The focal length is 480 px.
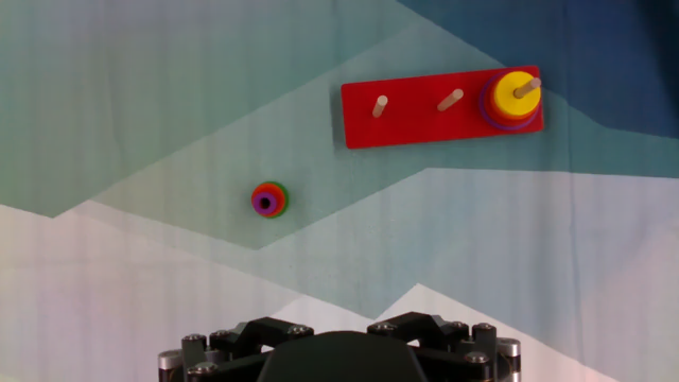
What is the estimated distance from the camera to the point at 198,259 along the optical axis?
0.449 meters

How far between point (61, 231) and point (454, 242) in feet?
1.204

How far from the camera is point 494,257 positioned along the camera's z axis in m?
0.450

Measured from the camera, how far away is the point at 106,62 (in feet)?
1.457

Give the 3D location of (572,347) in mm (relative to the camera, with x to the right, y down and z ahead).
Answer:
(214, 140, 451)

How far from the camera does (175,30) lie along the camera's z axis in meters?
0.444

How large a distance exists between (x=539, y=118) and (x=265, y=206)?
25.9cm

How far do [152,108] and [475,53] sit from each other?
304 millimetres

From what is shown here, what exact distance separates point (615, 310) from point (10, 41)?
0.618 m

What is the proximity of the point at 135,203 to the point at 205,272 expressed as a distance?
91mm

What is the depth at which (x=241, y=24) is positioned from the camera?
0.444 m

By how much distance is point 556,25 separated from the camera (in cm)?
44.6

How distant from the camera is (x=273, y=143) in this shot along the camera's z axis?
0.447 m

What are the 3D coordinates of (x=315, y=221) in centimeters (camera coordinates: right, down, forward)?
(-2.6, 2.2, 44.9)

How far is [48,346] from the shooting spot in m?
0.449

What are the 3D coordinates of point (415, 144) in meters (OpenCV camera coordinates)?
(0.067, -0.050, 0.448)

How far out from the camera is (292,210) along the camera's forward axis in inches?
17.65

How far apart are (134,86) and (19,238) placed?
177 millimetres
